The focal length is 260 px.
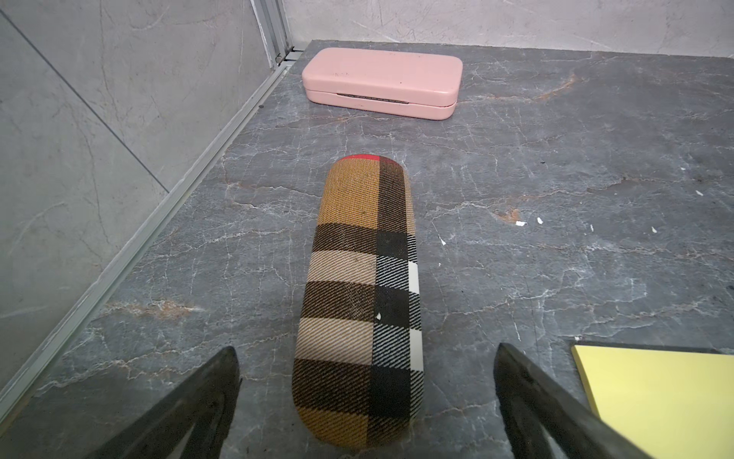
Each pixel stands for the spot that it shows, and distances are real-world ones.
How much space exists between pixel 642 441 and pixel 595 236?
0.107m

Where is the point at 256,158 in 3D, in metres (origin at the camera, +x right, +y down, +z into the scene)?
(-0.103, -0.054, 0.242)

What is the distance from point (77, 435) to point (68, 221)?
0.528 feet

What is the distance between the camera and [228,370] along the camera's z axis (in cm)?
8.9

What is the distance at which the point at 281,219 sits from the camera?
0.198 metres

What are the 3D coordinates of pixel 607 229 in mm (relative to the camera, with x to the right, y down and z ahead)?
(166, 7, 176)

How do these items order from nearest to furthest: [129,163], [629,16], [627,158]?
[627,158] → [129,163] → [629,16]

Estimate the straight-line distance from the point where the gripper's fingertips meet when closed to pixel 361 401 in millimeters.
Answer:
19

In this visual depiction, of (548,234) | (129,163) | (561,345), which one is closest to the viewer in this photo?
(561,345)

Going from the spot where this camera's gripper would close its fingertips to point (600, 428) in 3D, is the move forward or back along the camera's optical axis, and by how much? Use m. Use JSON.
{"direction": "back", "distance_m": 0.039}

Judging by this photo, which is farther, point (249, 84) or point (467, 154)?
point (249, 84)

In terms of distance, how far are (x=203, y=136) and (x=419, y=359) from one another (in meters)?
0.345

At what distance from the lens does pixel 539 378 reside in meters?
0.077

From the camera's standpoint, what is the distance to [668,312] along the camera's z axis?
14.4 cm

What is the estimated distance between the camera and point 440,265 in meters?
0.168

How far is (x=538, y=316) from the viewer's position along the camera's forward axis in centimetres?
14.7

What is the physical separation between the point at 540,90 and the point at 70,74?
1.394ft

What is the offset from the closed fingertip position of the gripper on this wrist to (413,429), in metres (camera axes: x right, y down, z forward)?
(0.022, 0.043, 0.027)

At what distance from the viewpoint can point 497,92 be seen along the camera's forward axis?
279 millimetres

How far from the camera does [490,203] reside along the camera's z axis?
19.4cm

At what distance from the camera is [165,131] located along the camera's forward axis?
0.275 meters

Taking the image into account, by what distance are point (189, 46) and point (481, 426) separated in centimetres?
40.4

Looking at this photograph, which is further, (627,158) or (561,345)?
(627,158)

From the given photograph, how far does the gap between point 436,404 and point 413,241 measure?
7.6 centimetres

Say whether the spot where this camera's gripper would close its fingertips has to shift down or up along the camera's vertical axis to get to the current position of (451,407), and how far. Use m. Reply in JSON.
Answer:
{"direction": "down", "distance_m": 0.036}

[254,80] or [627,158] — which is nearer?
[627,158]

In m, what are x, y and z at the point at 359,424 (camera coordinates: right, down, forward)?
(-0.003, 0.075, 0.100)
